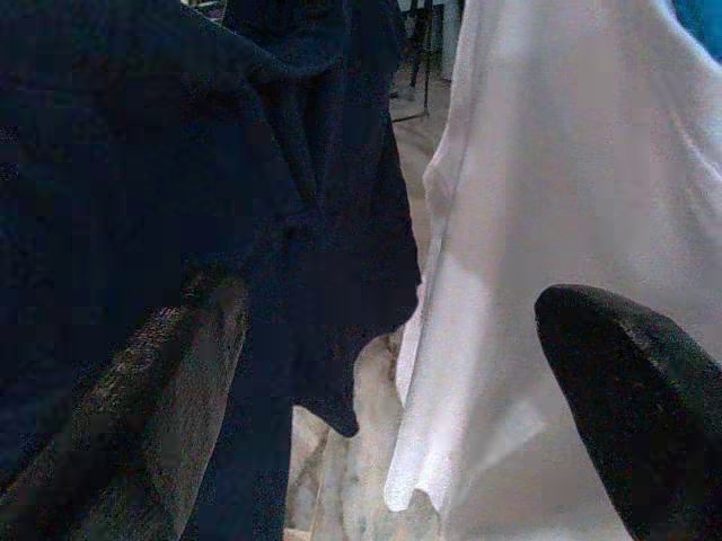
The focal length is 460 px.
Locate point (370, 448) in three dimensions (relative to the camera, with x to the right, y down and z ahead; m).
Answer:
(0.009, 0.314, 0.807)

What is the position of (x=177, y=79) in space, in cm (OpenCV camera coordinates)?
(-4.3, -4.4, 10.4)

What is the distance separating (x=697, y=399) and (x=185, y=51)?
11.4 cm

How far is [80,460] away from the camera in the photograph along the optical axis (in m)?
0.052

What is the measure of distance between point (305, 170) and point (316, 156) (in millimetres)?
12

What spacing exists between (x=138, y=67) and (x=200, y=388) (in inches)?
2.67

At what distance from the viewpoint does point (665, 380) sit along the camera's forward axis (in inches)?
2.48

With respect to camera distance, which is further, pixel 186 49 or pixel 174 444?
pixel 186 49

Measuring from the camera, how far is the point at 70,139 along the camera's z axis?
0.091 m

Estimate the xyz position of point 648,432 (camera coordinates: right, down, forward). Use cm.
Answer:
(4.2, 2.4, 6.7)

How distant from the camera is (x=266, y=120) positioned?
14.3 cm

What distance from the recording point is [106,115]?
0.096 metres

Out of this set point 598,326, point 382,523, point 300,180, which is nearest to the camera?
point 598,326

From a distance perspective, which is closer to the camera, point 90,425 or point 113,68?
point 90,425

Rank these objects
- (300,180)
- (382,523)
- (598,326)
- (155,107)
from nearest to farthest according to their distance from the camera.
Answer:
(598,326)
(155,107)
(300,180)
(382,523)

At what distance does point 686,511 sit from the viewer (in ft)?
0.203

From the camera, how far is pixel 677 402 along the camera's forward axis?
0.061 metres

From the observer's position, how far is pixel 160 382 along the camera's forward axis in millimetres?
62

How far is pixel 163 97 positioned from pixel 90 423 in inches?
3.08

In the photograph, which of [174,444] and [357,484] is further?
[357,484]

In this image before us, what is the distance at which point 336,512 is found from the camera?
748 millimetres

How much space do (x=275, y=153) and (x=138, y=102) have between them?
54mm
